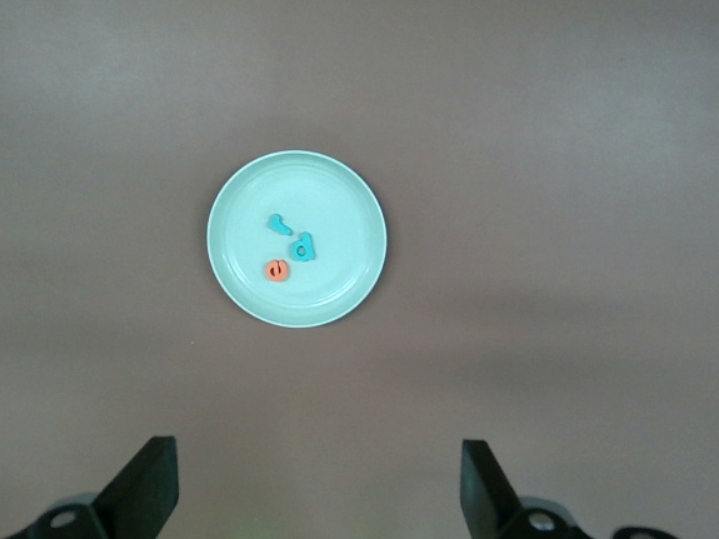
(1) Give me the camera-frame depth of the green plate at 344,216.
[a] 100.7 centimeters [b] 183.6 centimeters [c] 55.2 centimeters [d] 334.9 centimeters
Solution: c
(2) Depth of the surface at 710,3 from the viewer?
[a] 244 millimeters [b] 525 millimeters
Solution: b
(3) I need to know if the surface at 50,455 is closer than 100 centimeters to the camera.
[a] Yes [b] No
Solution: a
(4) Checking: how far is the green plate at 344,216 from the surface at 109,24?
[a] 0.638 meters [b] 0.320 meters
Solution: b
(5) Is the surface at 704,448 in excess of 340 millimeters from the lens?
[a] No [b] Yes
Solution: b
